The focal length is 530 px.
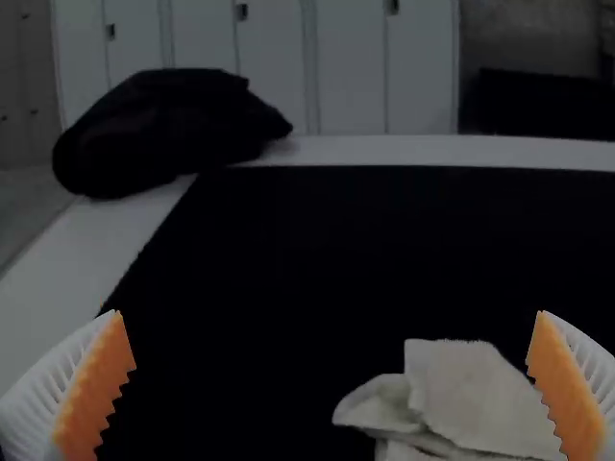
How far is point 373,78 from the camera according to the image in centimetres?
208.9

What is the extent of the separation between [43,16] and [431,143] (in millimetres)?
3265

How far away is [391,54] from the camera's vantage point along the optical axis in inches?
79.64

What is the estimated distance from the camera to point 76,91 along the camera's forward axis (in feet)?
7.179

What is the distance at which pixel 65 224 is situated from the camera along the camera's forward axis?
70.1 centimetres

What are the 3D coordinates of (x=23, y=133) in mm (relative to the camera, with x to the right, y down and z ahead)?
(-2397, -823, 3309)

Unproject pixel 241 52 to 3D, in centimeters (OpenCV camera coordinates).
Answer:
(-38.7, -77.6, 203.9)

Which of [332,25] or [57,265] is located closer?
[57,265]

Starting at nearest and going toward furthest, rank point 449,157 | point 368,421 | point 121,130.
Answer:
1. point 368,421
2. point 121,130
3. point 449,157

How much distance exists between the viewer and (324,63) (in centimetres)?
207.0

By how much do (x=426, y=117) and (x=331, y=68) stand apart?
1.475 feet

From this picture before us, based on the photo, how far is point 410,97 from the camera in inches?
83.55

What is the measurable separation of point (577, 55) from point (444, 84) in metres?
2.130

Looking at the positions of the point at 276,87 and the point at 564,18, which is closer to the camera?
the point at 276,87

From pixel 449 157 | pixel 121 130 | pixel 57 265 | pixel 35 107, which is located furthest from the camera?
pixel 35 107

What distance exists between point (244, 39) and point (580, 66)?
2.767 m

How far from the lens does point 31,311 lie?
490 mm

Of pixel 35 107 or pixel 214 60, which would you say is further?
pixel 35 107

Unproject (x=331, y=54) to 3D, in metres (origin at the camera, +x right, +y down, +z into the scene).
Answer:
(-0.018, -0.756, 2.043)

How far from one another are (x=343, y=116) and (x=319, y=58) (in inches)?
10.97

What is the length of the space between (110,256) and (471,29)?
350.8 centimetres

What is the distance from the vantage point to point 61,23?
2013mm

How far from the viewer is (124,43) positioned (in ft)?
6.714
